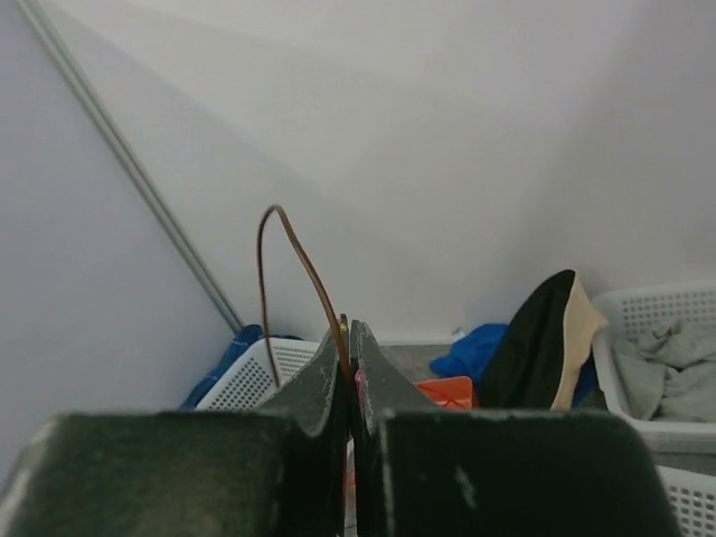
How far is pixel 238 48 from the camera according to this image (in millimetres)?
717

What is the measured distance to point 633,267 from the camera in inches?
27.64

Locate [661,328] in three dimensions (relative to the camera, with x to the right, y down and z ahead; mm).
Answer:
(454, 87, 643)

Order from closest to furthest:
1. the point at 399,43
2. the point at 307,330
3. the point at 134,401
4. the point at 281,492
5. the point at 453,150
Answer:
the point at 281,492 < the point at 399,43 < the point at 453,150 < the point at 134,401 < the point at 307,330

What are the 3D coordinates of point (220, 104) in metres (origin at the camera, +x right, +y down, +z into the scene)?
(-0.246, -0.301, 0.793)

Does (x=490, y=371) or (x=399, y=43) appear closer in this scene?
(x=399, y=43)

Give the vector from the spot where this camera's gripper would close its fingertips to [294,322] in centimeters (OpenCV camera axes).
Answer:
(-15.1, 11.2, 94.6)

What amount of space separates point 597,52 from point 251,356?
826mm

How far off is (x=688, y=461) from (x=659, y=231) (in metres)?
0.322

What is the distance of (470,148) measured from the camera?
2.234 feet

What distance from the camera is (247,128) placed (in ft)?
2.631

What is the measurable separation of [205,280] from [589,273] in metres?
0.845

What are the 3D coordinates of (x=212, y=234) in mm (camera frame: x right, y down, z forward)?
(-332, -81, 1007)

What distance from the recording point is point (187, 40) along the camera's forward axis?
2.433 feet

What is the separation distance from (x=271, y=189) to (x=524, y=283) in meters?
0.514

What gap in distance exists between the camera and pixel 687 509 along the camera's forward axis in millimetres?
470

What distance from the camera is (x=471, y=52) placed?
0.601 metres

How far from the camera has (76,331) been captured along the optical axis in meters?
0.833

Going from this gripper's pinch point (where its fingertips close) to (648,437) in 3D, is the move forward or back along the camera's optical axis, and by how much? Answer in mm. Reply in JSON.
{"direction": "forward", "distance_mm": 400}

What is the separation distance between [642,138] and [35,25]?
1043 mm

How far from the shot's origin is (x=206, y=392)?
0.969 metres

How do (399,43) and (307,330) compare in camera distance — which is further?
(307,330)

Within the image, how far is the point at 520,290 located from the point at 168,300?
2.521ft

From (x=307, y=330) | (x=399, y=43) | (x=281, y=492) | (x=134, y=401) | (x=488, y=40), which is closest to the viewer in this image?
(x=281, y=492)

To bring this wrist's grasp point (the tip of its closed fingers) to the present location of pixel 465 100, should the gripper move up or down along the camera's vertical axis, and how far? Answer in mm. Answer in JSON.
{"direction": "up", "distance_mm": 270}

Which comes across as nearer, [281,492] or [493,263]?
[281,492]

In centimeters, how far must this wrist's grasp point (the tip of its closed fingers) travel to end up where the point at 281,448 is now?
11.4
